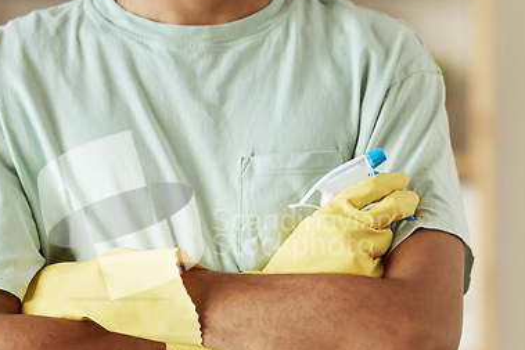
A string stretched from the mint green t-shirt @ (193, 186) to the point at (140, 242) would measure 0.074 m.
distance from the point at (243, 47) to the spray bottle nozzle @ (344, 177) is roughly 0.172 m
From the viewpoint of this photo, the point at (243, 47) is 1.170 m away.
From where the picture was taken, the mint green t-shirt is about 1.137 m away.
